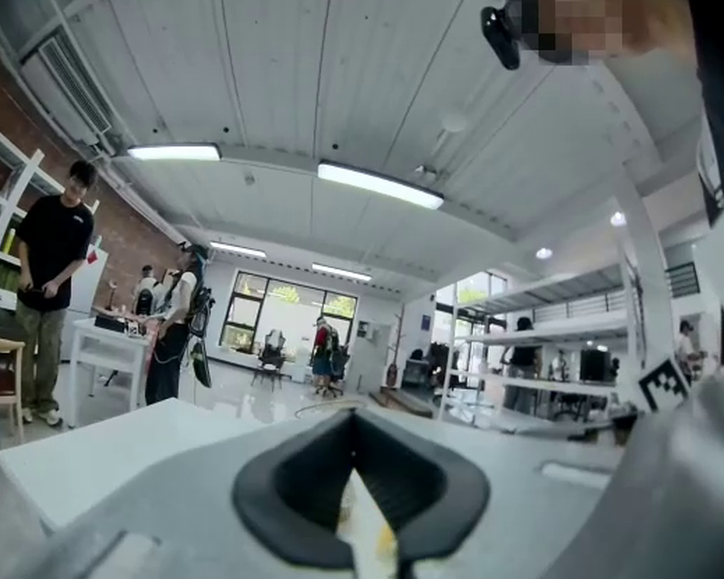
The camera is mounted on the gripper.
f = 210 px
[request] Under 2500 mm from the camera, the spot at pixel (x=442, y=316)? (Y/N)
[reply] N.
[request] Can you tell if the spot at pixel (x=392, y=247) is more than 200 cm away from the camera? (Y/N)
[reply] Y.
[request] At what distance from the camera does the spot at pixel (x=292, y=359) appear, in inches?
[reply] Approximately 191.8 in.
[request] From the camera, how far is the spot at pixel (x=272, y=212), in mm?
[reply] Approximately 3246 mm.
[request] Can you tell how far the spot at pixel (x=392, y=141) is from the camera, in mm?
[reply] Approximately 1844 mm.
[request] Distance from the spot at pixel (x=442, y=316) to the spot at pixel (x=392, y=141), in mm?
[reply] Approximately 5198 mm.
